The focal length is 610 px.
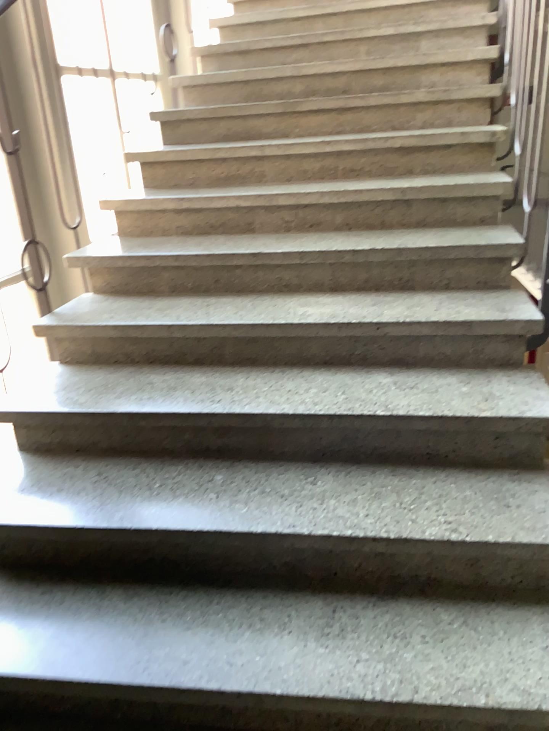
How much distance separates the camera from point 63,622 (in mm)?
1289

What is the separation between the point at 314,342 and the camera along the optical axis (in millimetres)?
1801

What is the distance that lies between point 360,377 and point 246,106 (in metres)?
1.66

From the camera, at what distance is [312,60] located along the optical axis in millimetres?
2967

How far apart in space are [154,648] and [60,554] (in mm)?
405

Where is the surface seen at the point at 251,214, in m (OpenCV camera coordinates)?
(-0.08, -0.51, 2.14)

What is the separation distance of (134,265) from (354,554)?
1.25m

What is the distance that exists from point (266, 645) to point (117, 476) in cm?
56

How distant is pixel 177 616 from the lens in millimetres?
1269

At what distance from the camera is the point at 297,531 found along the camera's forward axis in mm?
1396

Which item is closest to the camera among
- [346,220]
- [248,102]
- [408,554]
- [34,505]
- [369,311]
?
[408,554]

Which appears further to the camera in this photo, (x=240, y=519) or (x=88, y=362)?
(x=88, y=362)

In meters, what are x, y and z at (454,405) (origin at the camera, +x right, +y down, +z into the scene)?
(0.46, 0.12, 1.54)

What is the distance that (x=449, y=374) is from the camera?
1.62m

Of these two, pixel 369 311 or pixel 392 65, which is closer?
pixel 369 311

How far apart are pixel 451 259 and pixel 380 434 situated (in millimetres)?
687

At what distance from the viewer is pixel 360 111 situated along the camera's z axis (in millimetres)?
2562

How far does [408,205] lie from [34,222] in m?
1.55

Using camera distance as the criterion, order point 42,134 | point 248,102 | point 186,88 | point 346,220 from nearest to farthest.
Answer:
point 346,220 < point 42,134 < point 248,102 < point 186,88

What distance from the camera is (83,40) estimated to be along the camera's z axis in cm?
302

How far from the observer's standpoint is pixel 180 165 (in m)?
2.47

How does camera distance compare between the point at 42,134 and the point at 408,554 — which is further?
the point at 42,134

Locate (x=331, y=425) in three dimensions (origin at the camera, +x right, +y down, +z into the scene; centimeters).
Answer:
(16, 18, 162)
